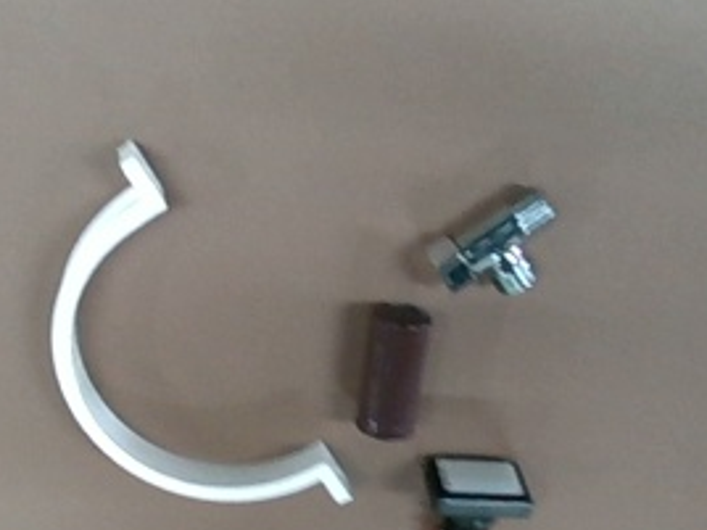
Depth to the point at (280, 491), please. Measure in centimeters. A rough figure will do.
50 centimeters.
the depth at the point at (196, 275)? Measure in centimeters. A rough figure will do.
48 centimeters.
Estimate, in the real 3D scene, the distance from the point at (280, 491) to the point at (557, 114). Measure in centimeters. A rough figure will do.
22 centimeters.
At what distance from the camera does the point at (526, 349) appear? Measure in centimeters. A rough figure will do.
52 centimeters.
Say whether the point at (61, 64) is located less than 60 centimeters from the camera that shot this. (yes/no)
Yes.
